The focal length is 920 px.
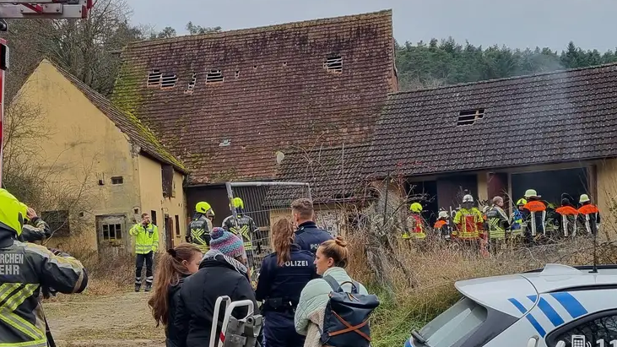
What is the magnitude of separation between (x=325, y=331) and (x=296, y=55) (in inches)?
1122

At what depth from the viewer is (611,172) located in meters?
25.0

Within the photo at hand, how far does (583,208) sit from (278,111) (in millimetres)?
15290

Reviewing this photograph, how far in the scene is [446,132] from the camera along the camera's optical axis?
27.5 m

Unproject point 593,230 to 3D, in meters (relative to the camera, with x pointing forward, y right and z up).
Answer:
(13.76, 4.04, -0.83)

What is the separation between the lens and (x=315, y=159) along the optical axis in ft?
96.7

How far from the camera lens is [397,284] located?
12431 mm

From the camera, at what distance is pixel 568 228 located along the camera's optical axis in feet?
57.0

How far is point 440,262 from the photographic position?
1207 centimetres

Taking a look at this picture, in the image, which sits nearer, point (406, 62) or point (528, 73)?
point (528, 73)

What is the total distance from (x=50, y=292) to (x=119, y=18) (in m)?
34.2

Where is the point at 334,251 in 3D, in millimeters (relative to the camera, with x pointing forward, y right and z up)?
(6422, 177, -540)

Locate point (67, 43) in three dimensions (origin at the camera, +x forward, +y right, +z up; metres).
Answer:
(35.11, -9.29, 5.05)

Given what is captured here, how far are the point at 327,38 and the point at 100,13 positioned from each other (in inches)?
372

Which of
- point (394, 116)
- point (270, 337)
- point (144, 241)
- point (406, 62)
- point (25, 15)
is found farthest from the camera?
point (406, 62)

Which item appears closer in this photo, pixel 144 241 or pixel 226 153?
pixel 144 241

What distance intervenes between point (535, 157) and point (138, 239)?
1138cm

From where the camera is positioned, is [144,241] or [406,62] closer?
[144,241]

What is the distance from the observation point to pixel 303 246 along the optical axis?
7.62 metres

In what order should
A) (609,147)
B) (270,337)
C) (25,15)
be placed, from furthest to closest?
(609,147), (270,337), (25,15)

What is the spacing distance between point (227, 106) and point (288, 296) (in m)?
25.1

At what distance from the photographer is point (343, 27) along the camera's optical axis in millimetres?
33937

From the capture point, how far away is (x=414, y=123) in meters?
28.4
